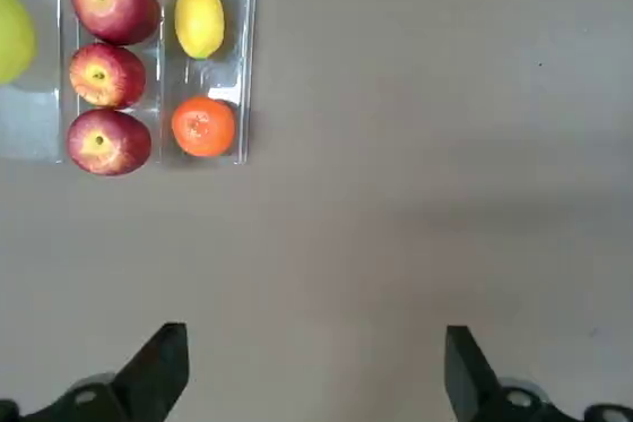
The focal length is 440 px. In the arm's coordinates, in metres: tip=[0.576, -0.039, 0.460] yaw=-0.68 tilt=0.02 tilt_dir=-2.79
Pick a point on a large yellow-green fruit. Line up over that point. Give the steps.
Large yellow-green fruit: pixel (1, 31)
Where the gripper would land: (345, 177)
Error right in the picture ≈ -0.303 m
Error up in the picture ≈ 0.158 m
Picture right, in the arm's axes = (cos(yaw), sin(yaw)) = (cos(-0.68), sin(-0.68)) = (0.778, -0.629)
Picture up, in the arm's axes = (-sin(yaw), cos(yaw)) = (0.629, 0.778)
Move = error right × picture right + error up × picture up = -0.303 × (0.778, -0.629) + 0.158 × (0.629, 0.778) = (-0.136, 0.314) m
Target = tip + move = (0.576, -0.039) + (-0.136, 0.314) = (0.440, 0.275) m
Length of the move = √((-0.136)² + 0.314²) = 0.342 m
Lined up already (within 0.02 m)? 0.342 ≥ 0.02, so no
